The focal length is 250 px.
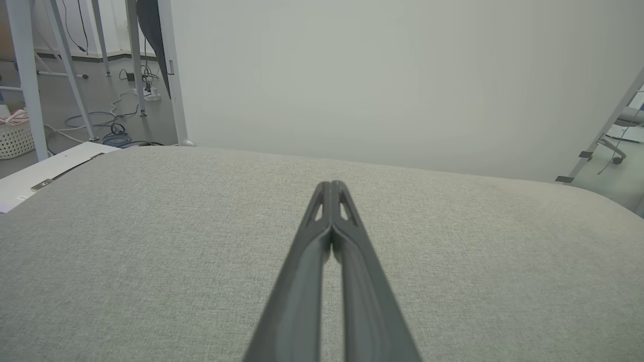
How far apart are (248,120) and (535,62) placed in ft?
2.41

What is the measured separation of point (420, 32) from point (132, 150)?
637 mm

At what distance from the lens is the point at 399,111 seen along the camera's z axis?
0.65m

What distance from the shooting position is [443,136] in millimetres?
684

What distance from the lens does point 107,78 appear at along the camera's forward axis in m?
1.94

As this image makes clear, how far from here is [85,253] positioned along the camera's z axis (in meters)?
0.23

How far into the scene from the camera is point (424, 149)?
2.311ft

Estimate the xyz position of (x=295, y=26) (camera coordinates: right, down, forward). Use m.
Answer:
(-0.059, -0.328, 0.546)

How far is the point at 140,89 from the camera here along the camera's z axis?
4.464 ft

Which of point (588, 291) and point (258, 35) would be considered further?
point (258, 35)

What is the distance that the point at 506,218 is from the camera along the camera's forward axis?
0.36m

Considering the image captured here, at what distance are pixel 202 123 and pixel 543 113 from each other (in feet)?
3.07

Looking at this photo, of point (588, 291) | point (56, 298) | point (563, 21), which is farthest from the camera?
point (563, 21)

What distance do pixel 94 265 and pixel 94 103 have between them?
6.158 feet

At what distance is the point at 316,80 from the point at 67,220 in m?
0.52

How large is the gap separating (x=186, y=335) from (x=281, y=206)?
0.539 ft

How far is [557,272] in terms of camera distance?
0.911 feet

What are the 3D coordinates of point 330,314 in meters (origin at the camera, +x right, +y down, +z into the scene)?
(0.008, 0.121, 0.206)

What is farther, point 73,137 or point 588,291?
point 73,137

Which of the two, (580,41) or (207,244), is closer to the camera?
(207,244)

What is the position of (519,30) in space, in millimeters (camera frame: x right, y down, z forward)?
(454, -325, 541)

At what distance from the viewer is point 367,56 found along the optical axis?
57.8cm

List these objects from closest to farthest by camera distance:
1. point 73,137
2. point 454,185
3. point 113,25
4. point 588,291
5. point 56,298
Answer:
point 56,298 < point 588,291 < point 454,185 < point 73,137 < point 113,25
